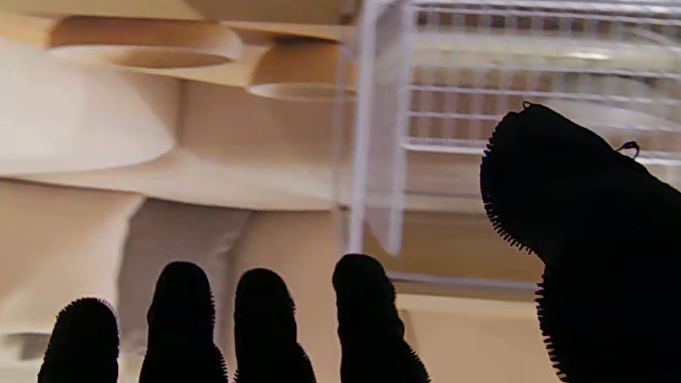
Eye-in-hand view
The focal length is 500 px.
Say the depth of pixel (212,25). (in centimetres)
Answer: Roughly 54.5 centimetres.
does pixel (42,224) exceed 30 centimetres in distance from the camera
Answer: Yes.
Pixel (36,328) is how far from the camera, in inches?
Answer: Roughly 22.4 inches.
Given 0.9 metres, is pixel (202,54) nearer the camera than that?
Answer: Yes.
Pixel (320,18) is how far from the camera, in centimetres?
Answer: Roughly 43.8 centimetres.
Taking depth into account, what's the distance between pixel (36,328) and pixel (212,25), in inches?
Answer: Roughly 16.0 inches.
